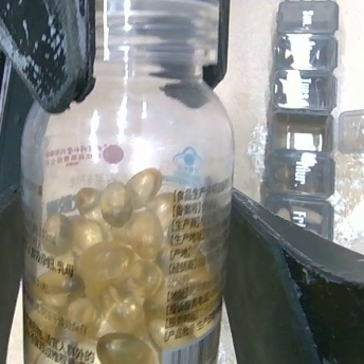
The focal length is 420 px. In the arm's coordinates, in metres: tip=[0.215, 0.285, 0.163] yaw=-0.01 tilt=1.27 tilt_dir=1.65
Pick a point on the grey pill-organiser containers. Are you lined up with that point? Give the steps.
Grey pill-organiser containers: at (302, 123)
Where the gripper would land if it went straight down: (118, 189)
Gap right in the image ≈ 0.086 m
Gap up in the image ≈ 0.074 m
Image right, in the arm's axes = (cos(yaw), sin(yaw)) = (cos(-0.01), sin(-0.01)) = (1.000, -0.010)
Image up, in the arm's axes = (-sin(yaw), cos(yaw)) = (0.010, 1.000)
Move = gap right × image right + gap up × image up = 0.086 × (1.000, -0.010) + 0.074 × (0.010, 1.000) = (0.087, 0.073) m
Goal = tip + move = (0.215, 0.285) + (0.087, 0.073) = (0.302, 0.358) m
Length of the move = √(0.087² + 0.073²) = 0.114 m
Lined up (within 0.02 m)? 0.114 ≥ 0.02, so no
